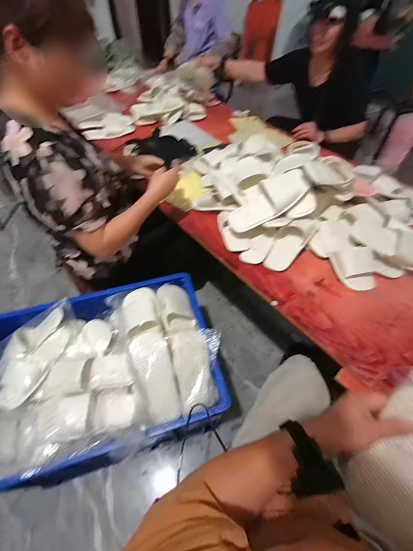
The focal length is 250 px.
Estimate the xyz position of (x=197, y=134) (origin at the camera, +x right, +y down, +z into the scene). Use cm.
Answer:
(-4.7, -76.0, 134.9)

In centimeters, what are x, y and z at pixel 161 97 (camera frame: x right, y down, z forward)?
(-27.3, -107.9, 151.5)

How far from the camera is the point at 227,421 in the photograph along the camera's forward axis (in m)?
1.066

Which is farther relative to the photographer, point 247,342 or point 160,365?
point 247,342

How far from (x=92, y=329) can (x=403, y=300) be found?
0.926m

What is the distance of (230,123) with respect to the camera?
1.538 meters

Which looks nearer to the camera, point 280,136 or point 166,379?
point 166,379

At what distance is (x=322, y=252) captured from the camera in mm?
808

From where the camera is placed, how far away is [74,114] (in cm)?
154.5

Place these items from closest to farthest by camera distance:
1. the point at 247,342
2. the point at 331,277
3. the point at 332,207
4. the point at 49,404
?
the point at 49,404, the point at 331,277, the point at 332,207, the point at 247,342

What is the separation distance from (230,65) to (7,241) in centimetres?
202.8

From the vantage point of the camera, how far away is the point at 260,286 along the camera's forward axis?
2.430ft

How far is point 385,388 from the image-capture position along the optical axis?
0.577 metres

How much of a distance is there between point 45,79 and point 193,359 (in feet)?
2.591

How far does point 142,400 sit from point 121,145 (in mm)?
1215

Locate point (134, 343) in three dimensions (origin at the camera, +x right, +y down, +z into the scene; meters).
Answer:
(-0.192, 0.180, 0.663)

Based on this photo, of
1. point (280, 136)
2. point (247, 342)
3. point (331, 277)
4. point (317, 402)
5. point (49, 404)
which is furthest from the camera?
point (280, 136)

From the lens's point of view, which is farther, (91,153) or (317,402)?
(91,153)

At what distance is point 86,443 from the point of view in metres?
0.600

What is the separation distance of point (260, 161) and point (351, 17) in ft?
3.640

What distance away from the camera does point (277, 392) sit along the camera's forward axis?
0.565 metres

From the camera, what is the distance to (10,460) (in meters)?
0.650

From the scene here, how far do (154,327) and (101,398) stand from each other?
237mm
